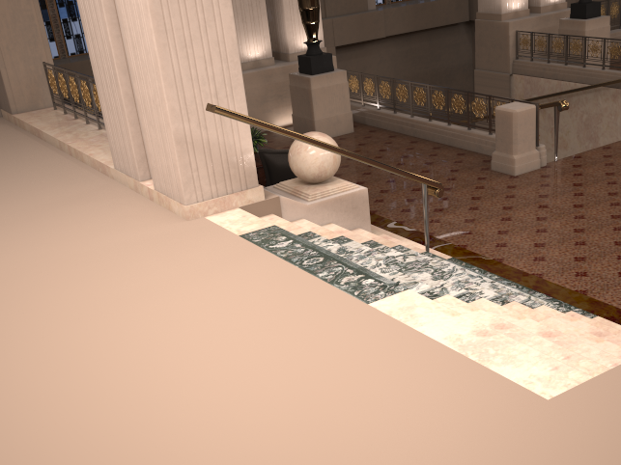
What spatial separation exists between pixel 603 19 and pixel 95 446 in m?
14.6

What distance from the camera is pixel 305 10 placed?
521 inches

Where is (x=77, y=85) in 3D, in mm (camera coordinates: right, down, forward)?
(-2794, -1744, 10798)

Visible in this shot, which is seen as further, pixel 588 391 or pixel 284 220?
pixel 284 220

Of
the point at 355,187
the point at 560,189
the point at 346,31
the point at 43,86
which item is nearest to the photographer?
the point at 355,187

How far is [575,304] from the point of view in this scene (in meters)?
7.19

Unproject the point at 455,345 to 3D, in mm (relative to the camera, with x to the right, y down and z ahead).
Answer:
(812, 632, 4701)

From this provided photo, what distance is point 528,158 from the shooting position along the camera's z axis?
427 inches

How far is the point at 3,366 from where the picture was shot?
5105mm

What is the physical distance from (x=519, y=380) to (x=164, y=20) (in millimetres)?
4140

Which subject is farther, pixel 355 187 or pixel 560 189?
pixel 560 189

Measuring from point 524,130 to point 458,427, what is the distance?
24.3 feet

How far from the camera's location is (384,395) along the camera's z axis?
14.1ft

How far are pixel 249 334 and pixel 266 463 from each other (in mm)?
1388

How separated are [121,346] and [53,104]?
7627mm

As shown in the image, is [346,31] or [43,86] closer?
[43,86]

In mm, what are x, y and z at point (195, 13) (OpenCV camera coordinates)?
(-885, -1682, 6988)

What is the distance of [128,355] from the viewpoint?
16.6 ft

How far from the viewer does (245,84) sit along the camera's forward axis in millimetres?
14193

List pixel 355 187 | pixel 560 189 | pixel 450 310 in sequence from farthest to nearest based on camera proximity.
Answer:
pixel 560 189, pixel 355 187, pixel 450 310

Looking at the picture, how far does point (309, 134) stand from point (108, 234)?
7.04ft

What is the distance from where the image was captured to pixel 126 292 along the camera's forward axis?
5.98 metres

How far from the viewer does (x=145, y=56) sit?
23.4 feet
